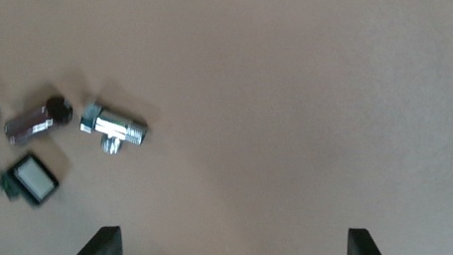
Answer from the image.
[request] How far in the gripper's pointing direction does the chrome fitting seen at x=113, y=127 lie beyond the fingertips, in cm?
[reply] 19.4 cm.
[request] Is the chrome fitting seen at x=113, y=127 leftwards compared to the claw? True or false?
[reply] True.
